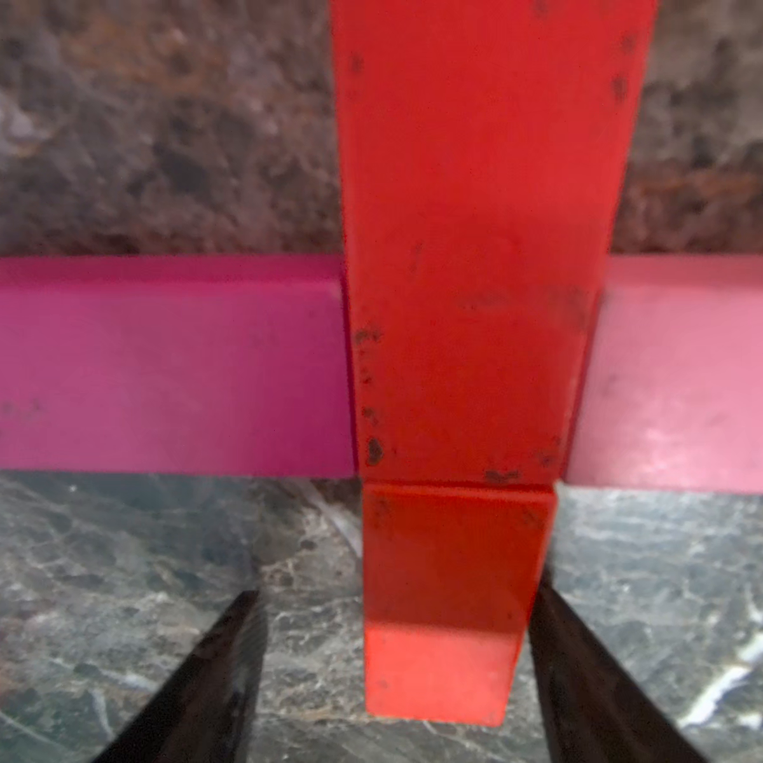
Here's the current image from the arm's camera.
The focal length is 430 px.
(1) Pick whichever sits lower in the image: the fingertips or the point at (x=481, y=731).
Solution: The point at (x=481, y=731)
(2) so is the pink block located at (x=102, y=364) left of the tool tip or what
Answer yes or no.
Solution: Yes
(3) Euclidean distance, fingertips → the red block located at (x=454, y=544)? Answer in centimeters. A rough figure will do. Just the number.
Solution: 4
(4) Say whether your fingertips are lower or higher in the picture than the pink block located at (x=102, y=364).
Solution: Lower
